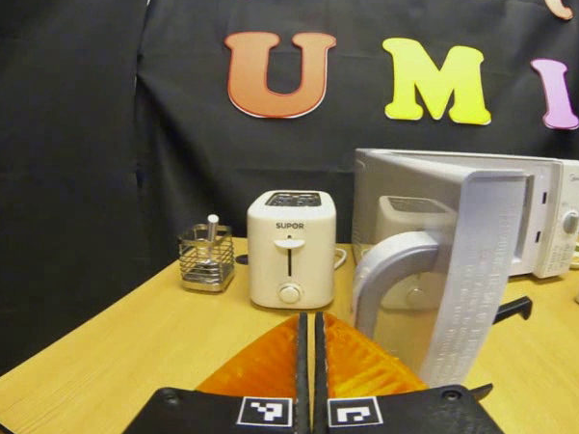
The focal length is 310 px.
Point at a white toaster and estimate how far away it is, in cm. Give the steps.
Pixel: (289, 217)
Edge pixels: (248, 249), (334, 249)
Apparent size = 334 - 248 = 86 px
True size: about 11.1 cm
Distance from the camera = focal length * true size / apparent size = 310 * 11.1 / 86 = 40.0 cm
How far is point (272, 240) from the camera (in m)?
0.367
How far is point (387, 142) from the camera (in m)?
0.825
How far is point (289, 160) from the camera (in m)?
0.793
